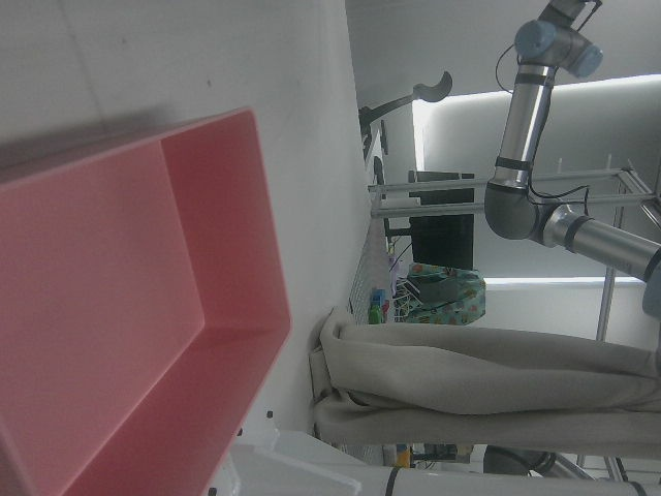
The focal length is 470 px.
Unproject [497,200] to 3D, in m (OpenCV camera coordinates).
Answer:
(0.393, -0.107, 1.138)

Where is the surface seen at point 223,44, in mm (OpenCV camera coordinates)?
(-142, -261, 619)

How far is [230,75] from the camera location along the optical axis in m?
0.64

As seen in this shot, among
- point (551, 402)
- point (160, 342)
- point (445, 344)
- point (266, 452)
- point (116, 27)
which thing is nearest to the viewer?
point (116, 27)

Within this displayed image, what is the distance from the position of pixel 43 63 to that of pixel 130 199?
0.13 meters

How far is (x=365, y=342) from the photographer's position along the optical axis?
89.2 cm

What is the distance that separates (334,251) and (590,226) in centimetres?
59.3

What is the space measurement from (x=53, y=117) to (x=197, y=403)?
0.841 feet

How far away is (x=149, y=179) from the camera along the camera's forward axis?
44.9cm

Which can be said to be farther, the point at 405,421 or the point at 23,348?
the point at 405,421

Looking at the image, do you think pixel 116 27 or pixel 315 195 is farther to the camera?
pixel 315 195

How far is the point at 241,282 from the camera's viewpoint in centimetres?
51.0

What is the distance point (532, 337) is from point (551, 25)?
653 mm

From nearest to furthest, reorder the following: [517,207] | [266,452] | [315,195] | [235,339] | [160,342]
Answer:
[160,342]
[235,339]
[266,452]
[315,195]
[517,207]

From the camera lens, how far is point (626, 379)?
874 mm

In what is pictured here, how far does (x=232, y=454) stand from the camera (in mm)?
556

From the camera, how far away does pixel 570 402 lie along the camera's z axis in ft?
2.84

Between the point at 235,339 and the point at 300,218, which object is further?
the point at 300,218

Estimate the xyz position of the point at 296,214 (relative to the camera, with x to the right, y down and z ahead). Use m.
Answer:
(-0.067, -0.059, 0.887)

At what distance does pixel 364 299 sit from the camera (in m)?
1.54

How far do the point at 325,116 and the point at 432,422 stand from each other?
71.3 centimetres

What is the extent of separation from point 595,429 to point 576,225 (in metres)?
0.47

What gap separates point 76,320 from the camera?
1.177 feet
